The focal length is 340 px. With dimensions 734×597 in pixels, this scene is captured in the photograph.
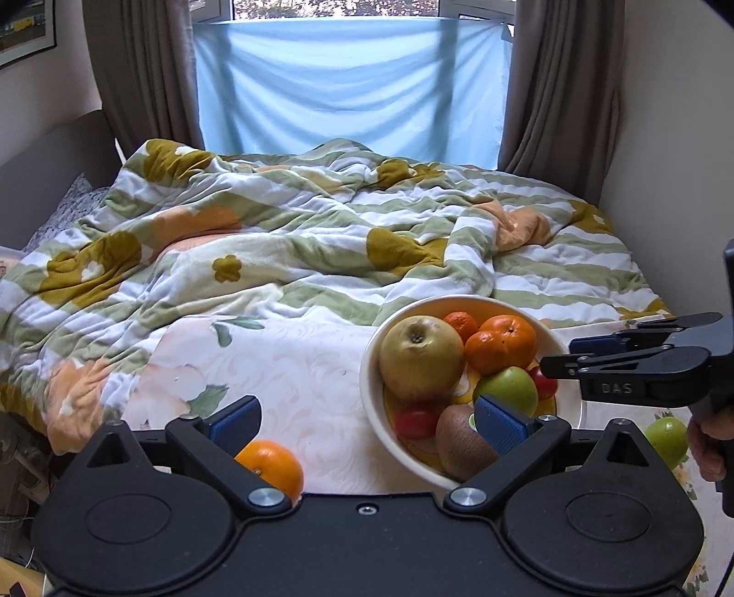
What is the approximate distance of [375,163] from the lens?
107.3 centimetres

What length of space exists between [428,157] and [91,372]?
1.417 meters

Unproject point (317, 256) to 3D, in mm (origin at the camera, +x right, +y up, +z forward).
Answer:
(-105, 133, 697)

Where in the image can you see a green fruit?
(668, 441)

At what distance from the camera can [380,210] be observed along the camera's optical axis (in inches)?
35.28

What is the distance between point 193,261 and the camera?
65.8 centimetres

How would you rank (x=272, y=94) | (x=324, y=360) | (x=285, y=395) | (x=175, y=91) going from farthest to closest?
(x=272, y=94)
(x=175, y=91)
(x=324, y=360)
(x=285, y=395)

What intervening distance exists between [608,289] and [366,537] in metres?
0.860

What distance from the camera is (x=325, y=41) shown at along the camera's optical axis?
1003mm

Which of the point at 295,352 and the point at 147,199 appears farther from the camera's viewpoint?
the point at 147,199

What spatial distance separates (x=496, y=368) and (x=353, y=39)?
1365 millimetres

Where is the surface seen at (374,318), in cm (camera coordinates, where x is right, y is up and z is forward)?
(1.2, 0.4, 60.1)

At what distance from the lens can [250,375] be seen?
0.306m

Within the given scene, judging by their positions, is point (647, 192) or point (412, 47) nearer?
point (647, 192)

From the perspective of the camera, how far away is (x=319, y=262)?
2.290 feet

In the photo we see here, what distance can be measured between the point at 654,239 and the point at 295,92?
144.3 cm

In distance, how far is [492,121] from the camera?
1.208 m

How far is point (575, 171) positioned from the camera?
1127 mm

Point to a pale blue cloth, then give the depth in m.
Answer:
(349, 69), 1.092 m
